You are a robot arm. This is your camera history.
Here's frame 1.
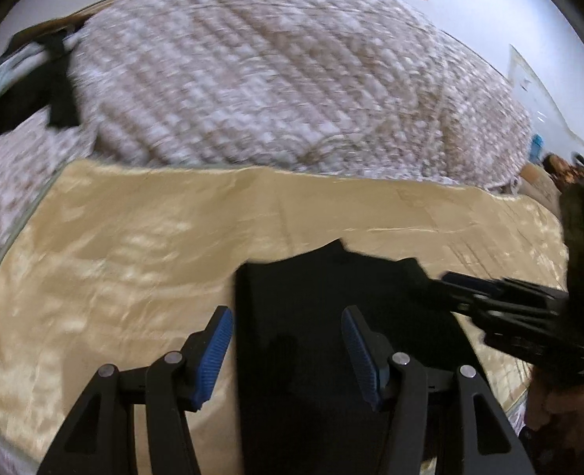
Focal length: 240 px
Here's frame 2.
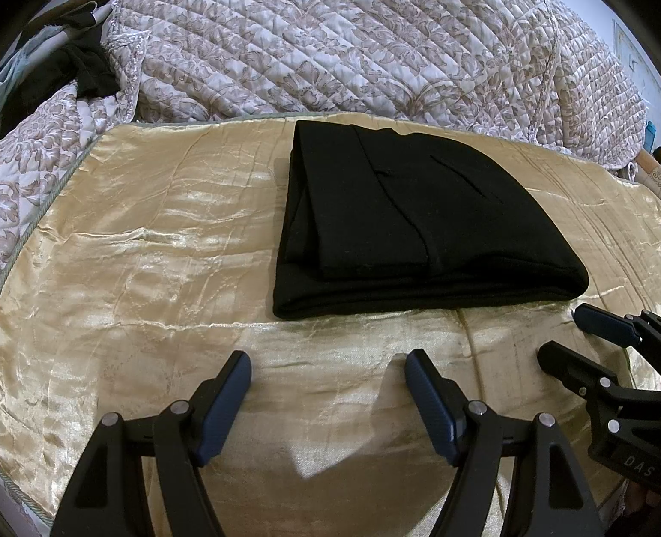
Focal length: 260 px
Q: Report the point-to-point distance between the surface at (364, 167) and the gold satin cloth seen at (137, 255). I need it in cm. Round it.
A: approx. 18 cm
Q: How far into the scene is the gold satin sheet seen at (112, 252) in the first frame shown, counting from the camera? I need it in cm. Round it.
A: approx. 22 cm
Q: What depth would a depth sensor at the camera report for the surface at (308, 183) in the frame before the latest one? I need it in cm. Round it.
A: approx. 41 cm
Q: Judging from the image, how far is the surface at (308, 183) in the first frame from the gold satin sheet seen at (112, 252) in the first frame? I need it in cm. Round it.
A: approx. 32 cm
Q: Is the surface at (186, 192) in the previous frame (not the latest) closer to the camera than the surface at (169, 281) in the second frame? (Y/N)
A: N
